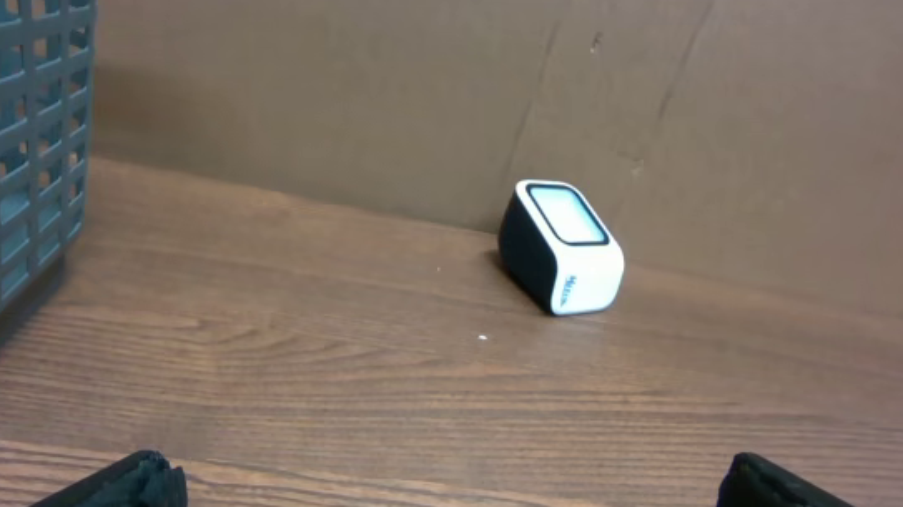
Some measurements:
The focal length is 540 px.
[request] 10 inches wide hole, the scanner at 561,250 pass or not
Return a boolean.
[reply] True
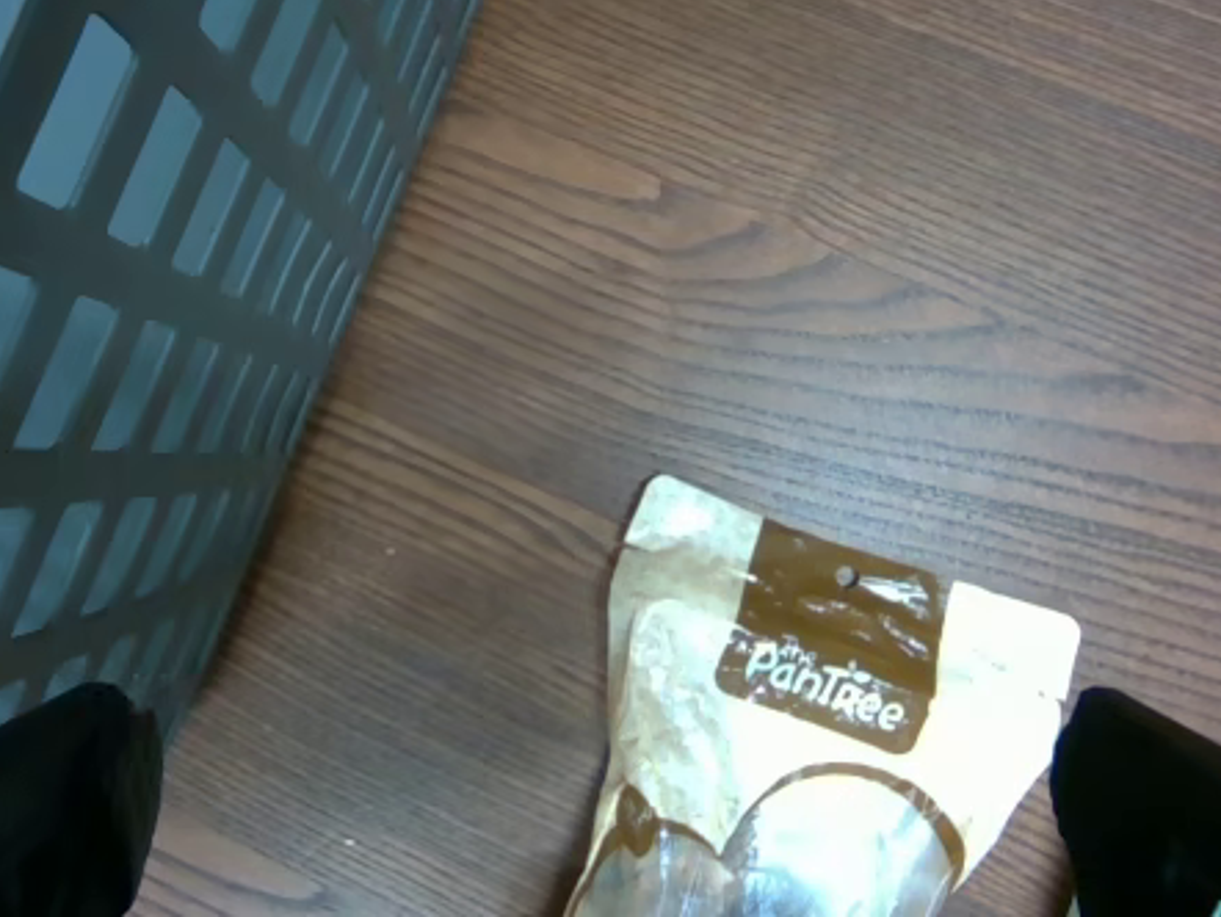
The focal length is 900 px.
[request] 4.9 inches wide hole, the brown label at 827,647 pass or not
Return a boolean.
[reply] True
